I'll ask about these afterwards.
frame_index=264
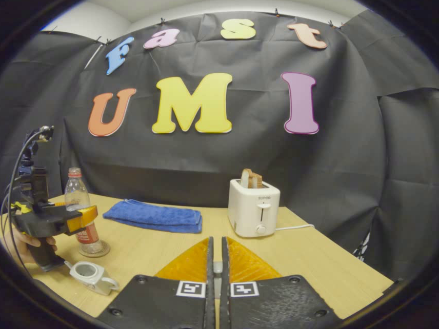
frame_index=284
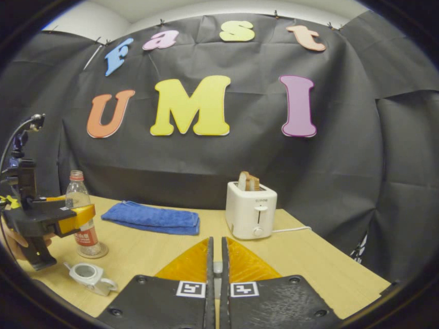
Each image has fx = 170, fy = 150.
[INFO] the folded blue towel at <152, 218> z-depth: 19.7 inches
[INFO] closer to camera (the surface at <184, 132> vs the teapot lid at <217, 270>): The teapot lid at <217, 270>
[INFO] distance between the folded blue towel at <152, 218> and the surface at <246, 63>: 32.6 inches
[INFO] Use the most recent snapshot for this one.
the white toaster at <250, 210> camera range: 16.2 inches
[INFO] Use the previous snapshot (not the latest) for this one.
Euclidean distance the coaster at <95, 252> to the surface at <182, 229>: 10.7 inches
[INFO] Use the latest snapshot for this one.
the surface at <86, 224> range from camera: 9.3 inches
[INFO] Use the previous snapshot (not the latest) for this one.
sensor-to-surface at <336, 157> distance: 21.4 inches
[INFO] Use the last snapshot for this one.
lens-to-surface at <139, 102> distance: 26.7 inches
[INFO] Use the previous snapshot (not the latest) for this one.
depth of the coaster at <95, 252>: 9.6 inches
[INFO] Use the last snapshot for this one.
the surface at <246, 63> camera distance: 24.6 inches
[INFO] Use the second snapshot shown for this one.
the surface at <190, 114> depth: 25.5 inches
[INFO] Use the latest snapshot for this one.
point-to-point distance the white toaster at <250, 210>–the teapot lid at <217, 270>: 13.5 inches
